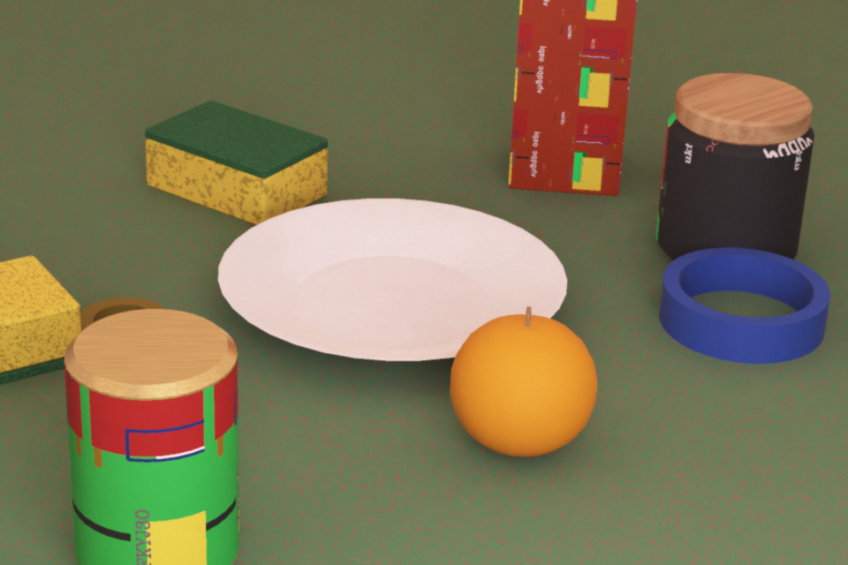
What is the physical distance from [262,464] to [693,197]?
327mm

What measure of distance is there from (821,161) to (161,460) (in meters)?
0.64

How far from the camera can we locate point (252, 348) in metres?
1.05

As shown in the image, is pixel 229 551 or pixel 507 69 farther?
pixel 507 69

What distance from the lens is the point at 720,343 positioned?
1.05 meters

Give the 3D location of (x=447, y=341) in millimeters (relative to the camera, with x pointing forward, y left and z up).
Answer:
(1057, -13, -32)

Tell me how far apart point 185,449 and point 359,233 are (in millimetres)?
359

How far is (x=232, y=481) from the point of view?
84.9cm

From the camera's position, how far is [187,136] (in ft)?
3.94

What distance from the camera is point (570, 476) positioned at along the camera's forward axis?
0.95 metres

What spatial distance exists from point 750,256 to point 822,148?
0.23 m

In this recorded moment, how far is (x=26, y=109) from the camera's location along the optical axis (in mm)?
1330

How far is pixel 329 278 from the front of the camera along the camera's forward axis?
3.664ft

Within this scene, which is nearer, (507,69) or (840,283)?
(840,283)

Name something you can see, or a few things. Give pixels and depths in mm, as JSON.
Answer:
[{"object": "jar", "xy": [735, 166], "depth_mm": 1105}]

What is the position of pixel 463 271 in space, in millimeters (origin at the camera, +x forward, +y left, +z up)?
(1131, -23, 6)

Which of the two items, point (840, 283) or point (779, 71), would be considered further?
point (779, 71)

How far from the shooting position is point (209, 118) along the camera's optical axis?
1.23m
